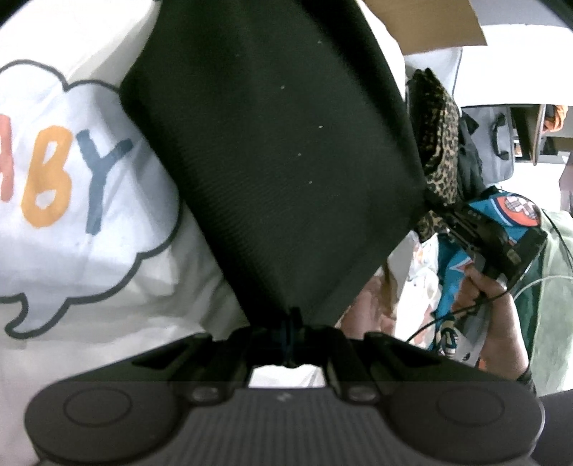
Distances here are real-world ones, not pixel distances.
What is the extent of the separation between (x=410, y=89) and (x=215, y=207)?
0.439 metres

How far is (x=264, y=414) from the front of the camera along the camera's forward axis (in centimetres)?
4.6

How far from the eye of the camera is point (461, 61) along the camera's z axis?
0.392 meters

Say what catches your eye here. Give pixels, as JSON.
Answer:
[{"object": "white fabric", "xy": [107, 251]}, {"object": "teal printed garment", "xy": [455, 258]}, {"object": "black ribbed garment", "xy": [272, 143]}]

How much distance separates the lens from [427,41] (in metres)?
0.316

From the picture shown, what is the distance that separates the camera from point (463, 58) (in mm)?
378

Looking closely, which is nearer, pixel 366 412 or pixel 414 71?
pixel 366 412

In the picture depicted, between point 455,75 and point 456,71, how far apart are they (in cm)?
1.5

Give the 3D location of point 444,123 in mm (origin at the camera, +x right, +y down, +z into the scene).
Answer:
(268, -199, 353)

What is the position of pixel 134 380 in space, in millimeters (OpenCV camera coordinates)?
(-40, 37, 53)

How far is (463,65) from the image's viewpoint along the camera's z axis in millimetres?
400

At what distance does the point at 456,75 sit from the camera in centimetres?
44.3

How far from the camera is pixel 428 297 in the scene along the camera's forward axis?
426 millimetres

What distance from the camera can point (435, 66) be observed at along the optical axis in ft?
1.427

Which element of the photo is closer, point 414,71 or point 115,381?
point 115,381

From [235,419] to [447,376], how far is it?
55 mm
